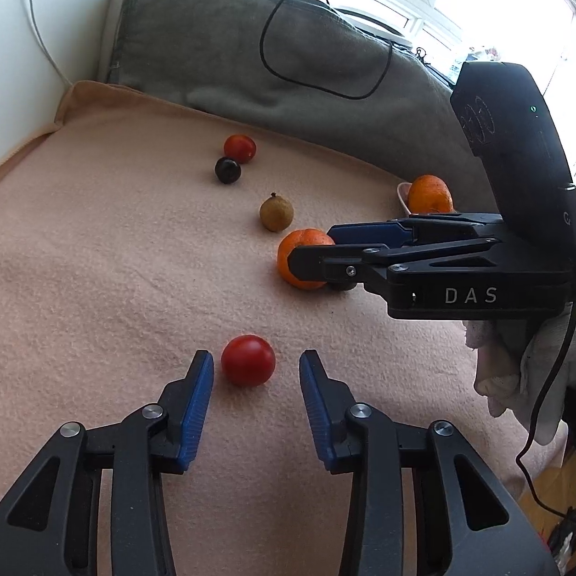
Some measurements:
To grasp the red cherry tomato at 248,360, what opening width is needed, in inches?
1.0 inches
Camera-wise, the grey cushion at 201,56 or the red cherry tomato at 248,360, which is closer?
The red cherry tomato
